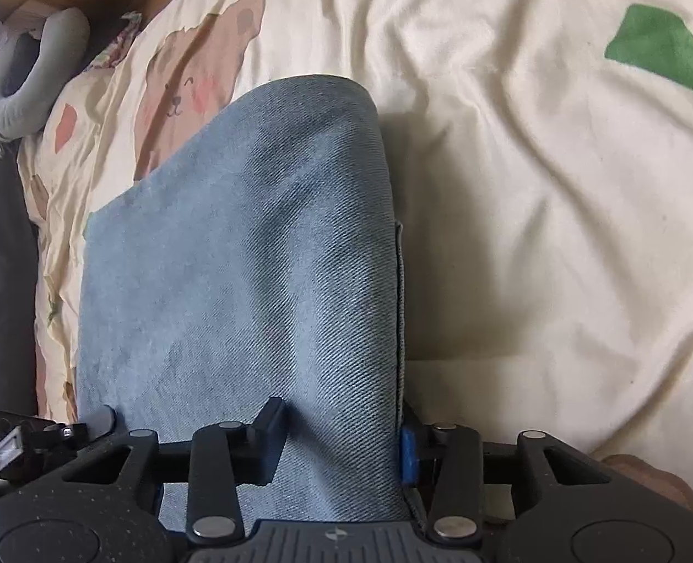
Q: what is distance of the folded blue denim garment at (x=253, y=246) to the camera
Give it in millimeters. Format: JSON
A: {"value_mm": 158}
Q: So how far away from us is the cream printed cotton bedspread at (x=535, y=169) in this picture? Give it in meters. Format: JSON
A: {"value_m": 0.147}
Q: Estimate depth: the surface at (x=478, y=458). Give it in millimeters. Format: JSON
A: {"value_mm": 80}
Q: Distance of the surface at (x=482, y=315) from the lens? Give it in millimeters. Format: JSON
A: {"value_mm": 155}
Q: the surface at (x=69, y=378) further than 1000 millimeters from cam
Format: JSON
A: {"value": false}
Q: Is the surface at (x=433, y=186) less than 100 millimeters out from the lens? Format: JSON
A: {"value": false}
